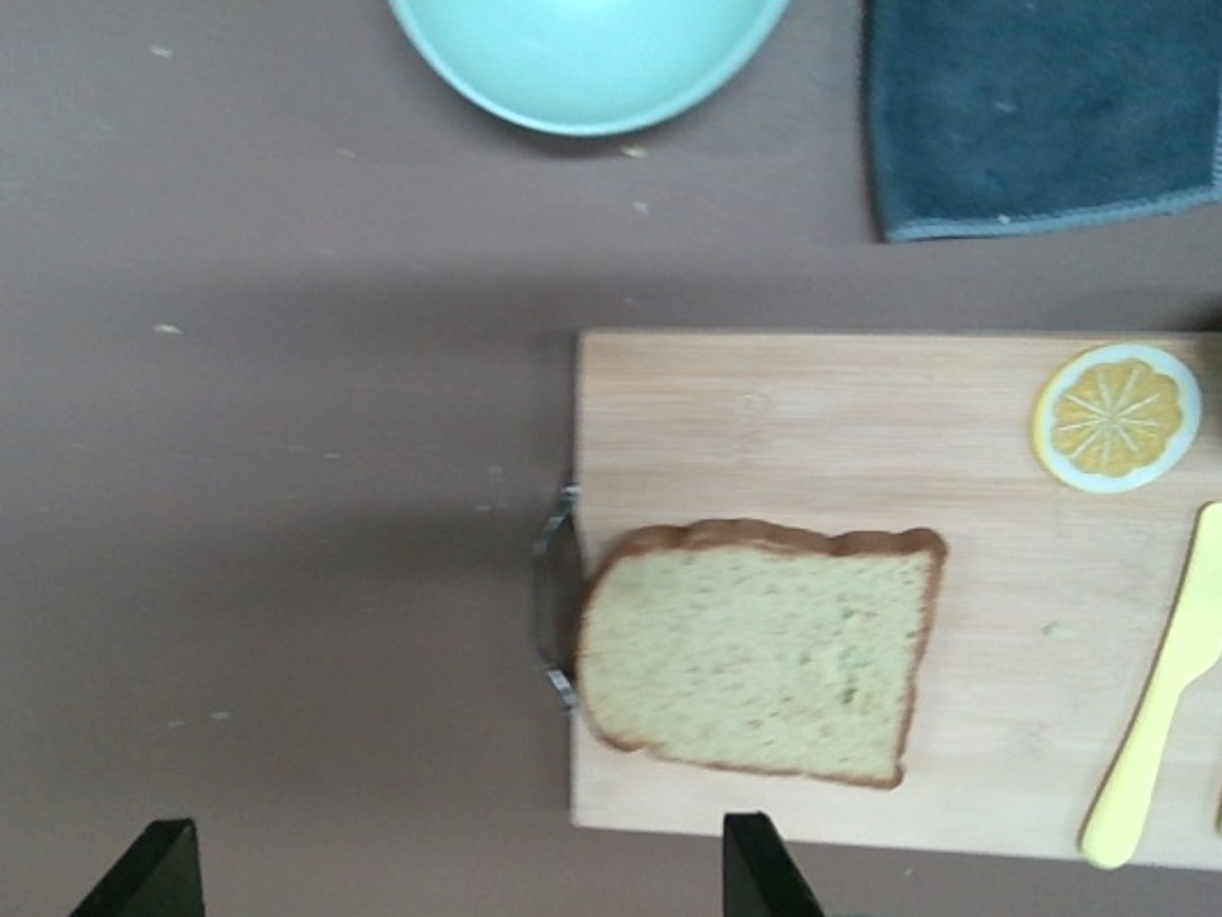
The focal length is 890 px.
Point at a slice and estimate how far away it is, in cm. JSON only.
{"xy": [743, 644], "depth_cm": 37.5}
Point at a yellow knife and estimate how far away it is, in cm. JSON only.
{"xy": [1197, 626], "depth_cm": 36.4}
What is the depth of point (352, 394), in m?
0.380
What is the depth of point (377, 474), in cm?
39.1
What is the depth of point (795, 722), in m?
0.385
